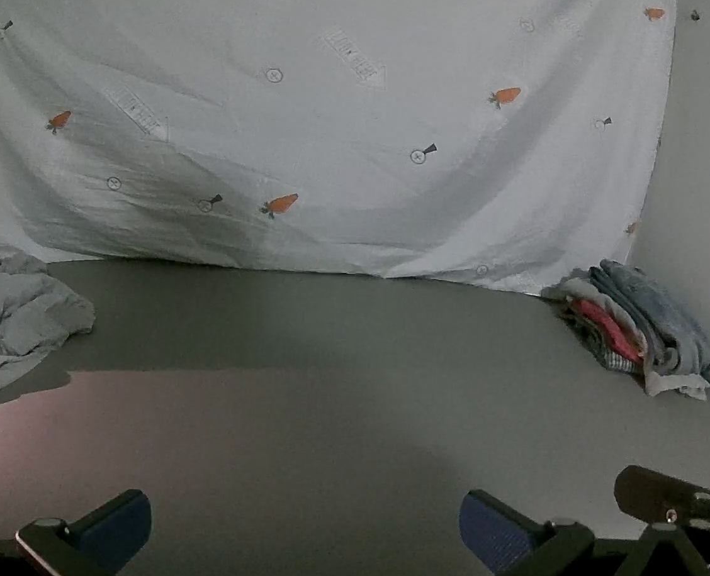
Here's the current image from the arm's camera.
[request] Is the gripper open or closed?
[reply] The gripper is open, with a wide gap between its jaws.
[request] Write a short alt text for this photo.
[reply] Two dark gripper jaws reach over a plain grey surface with piles of fabric on either side and a patterned white sheet behind.
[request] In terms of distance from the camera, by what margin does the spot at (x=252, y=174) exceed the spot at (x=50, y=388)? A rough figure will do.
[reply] 35cm
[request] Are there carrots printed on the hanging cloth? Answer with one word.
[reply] Yes
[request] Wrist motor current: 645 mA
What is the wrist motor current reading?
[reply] The wrist motor current is 645 mA.
